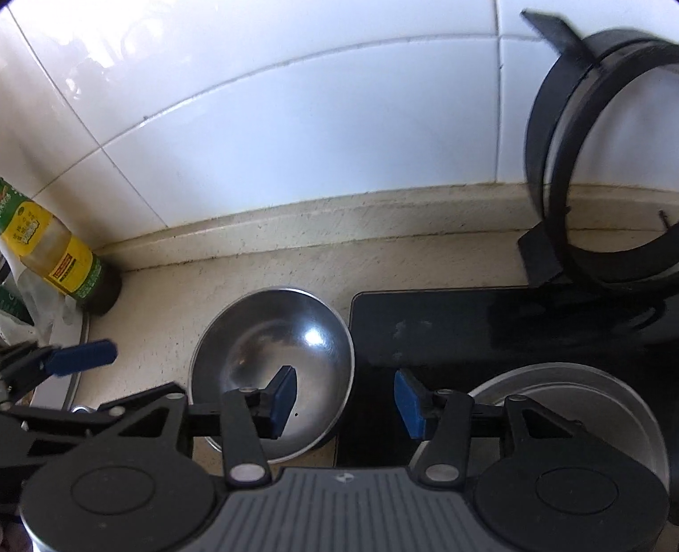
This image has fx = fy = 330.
- estimated 3D distance, the black stovetop at column 475, row 326 to the surface at column 78, row 219: 44.7 centimetres.
- range to the black stovetop at column 475, row 326: 21.9 centimetres.
- the surface at column 78, row 219 camera range: 31.6 centimetres.
- depth diff the surface at column 455, row 235 - the surface at column 156, row 58: 10.5 centimetres.
- the surface at column 454, row 174 distance from lens: 24.0 centimetres.
- the surface at column 224, row 231 camera depth: 30.4 centimetres.
- depth to the surface at column 271, row 133: 22.6 centimetres.
- the surface at column 162, row 239 depth from viewpoint: 32.2 centimetres.
